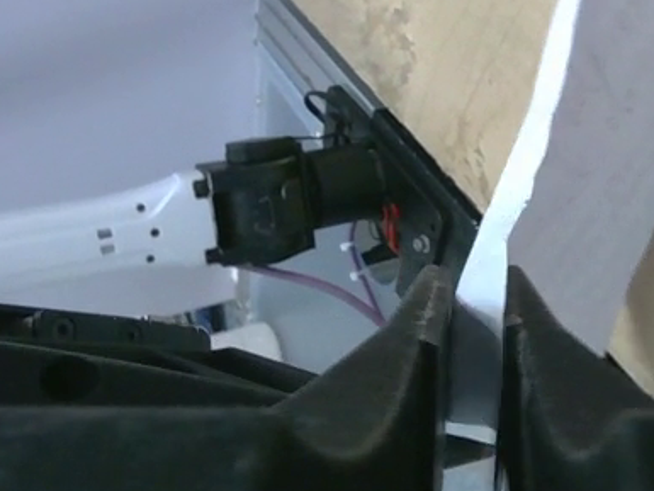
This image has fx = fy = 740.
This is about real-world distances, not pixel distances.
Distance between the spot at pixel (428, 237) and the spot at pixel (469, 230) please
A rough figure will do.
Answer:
46 millimeters
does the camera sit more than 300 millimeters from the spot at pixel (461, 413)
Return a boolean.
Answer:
False
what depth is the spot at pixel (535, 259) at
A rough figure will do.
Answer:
148 millimeters
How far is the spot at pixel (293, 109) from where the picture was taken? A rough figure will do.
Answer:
766 millimeters
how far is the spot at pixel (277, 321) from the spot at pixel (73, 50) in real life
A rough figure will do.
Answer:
405 millimeters
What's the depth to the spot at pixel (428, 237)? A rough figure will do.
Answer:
543 millimeters
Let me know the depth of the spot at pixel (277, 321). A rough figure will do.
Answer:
979 millimeters
